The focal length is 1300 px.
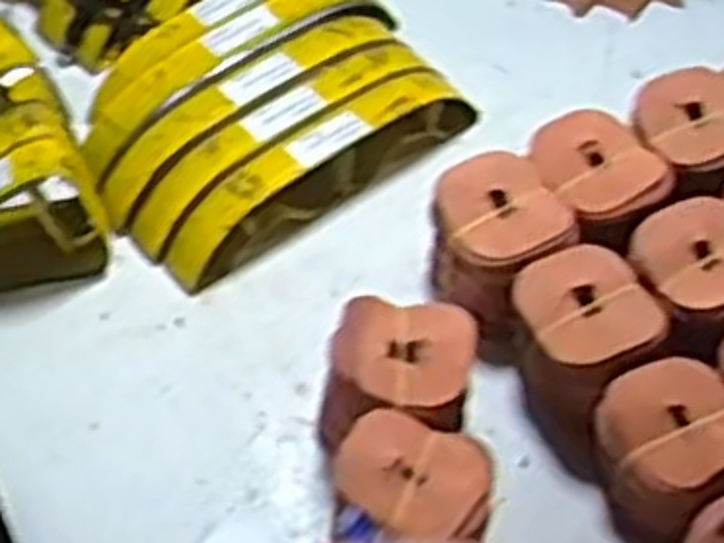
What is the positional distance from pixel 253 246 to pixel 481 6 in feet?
0.872

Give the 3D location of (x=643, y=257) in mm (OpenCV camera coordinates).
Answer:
(152, -7, 745)

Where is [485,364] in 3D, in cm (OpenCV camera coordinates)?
(7.3, 5.6, 80.1)

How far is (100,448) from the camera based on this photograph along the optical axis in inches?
28.79

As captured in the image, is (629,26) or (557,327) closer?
(557,327)

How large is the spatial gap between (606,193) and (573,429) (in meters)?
0.135

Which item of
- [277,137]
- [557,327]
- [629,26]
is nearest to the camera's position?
[557,327]

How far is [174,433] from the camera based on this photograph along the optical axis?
74.3 cm

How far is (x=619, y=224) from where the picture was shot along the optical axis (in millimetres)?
759

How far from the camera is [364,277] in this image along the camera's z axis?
0.816 metres

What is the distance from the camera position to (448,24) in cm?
93.8

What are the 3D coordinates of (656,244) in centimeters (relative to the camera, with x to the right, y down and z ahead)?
(16.0, -1.5, 74.7)

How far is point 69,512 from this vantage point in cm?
70.4

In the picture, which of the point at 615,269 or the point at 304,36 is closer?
the point at 615,269

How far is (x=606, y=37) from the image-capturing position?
0.948m

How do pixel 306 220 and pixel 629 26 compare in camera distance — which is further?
pixel 629 26

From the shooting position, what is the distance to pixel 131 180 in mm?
802

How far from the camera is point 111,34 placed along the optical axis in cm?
89.3

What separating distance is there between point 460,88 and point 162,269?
24.7cm

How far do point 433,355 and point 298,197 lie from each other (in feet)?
0.573

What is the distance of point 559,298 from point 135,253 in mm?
265

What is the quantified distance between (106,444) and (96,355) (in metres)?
0.064

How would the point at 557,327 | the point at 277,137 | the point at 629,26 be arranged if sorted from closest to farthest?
the point at 557,327
the point at 277,137
the point at 629,26
